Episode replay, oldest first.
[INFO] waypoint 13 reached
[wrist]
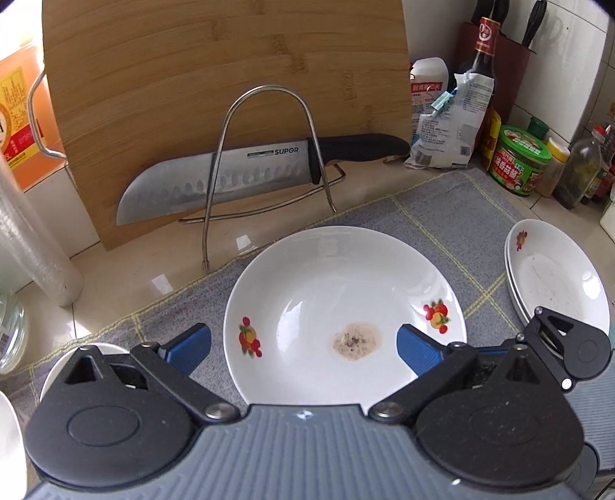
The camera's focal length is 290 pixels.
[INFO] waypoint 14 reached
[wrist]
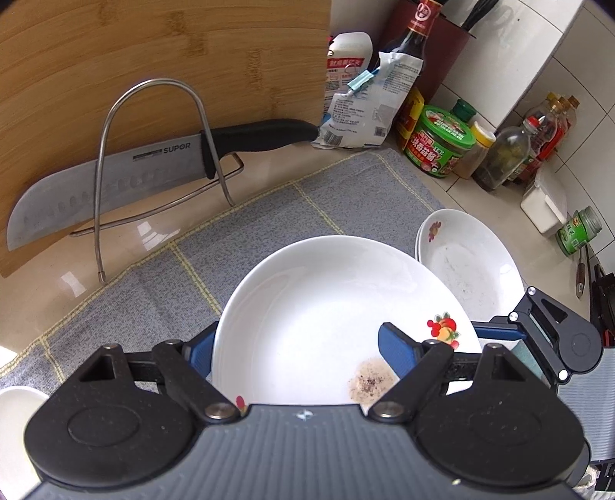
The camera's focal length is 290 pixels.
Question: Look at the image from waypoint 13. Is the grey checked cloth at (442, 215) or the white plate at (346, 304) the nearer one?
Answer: The white plate is in front.

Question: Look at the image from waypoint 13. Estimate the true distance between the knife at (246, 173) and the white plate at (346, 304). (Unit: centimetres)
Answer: It's about 13.7 cm.

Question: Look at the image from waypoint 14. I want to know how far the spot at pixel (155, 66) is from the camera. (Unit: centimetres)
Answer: The depth is 14.5 cm.

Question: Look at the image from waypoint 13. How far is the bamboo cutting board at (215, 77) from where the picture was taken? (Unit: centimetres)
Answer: About 18.1 cm from the camera.

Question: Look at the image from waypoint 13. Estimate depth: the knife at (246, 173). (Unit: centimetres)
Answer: Its depth is about 22.8 cm.

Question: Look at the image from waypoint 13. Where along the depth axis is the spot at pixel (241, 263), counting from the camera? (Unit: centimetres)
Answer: Around 25.8 cm.

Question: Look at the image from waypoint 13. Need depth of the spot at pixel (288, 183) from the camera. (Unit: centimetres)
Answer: Its depth is about 25.7 cm.

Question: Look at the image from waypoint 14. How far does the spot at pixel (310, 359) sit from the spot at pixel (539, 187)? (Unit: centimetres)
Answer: Somewhere around 58.2 cm.

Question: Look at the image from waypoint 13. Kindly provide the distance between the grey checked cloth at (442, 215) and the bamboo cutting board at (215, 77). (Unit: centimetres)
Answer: Straight line: 28.4 cm.

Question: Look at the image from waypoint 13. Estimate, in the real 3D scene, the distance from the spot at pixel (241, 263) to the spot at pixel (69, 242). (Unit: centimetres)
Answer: My estimate is 21.1 cm.

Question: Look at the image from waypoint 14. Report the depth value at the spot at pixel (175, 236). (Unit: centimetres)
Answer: It's 24.4 cm away.

